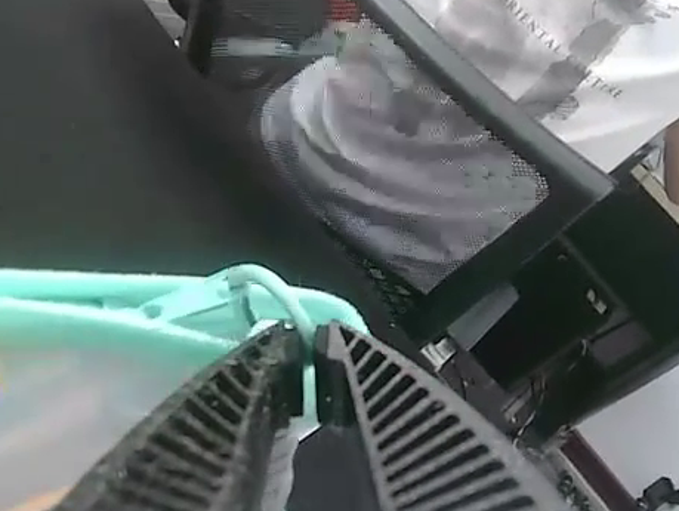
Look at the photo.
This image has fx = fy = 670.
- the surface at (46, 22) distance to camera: 54.1cm
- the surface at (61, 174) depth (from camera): 44.6cm
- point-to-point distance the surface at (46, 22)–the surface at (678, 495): 140.8cm
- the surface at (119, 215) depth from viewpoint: 45.1cm
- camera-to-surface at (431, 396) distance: 10.8cm
